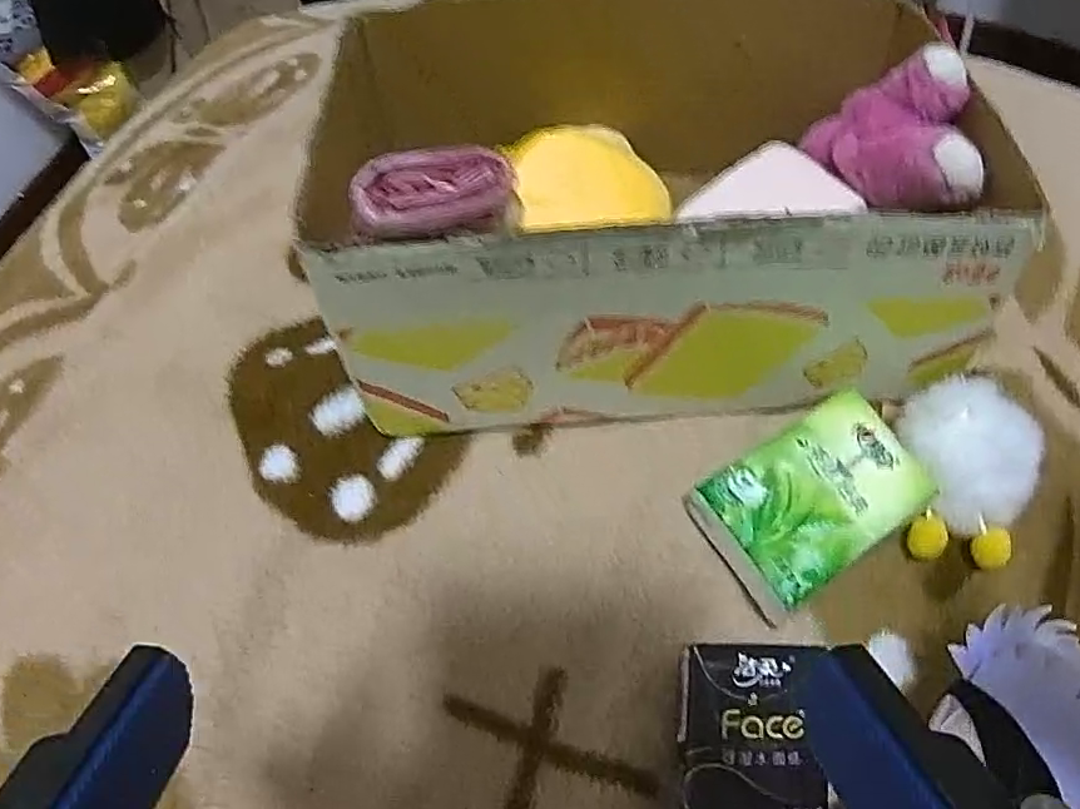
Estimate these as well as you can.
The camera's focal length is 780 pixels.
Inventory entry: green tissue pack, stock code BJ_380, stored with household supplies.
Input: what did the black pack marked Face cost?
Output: can't tell from the photo
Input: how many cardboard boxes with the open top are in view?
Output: There is one open cardboard box.
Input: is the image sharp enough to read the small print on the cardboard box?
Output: No, the small print on the box is too blurry to read.
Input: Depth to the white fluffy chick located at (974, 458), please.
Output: Roughly 235 mm from the viewpoint.
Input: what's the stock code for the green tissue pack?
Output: BJ_380
